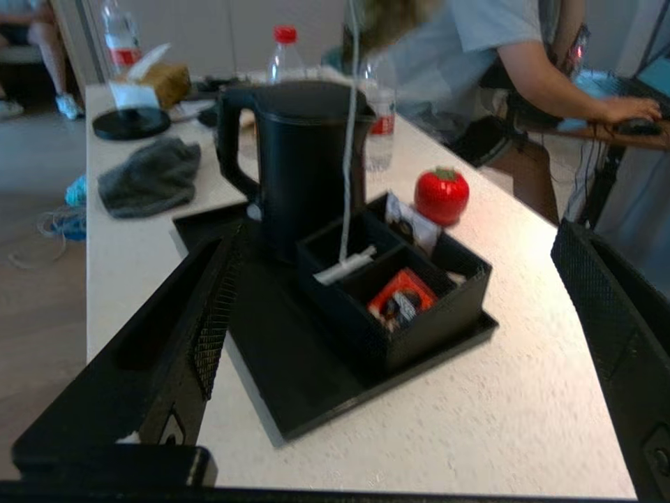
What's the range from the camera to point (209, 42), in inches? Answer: Point (209, 42) sits about 81.2in away.
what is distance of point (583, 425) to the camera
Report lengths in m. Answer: It's about 0.377m away.
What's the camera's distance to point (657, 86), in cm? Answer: Looks like 126.3cm.
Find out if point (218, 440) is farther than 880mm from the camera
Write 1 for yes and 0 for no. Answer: 0
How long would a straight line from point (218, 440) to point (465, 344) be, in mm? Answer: My estimate is 243mm.
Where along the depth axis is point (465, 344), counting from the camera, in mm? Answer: 441mm, roughly.
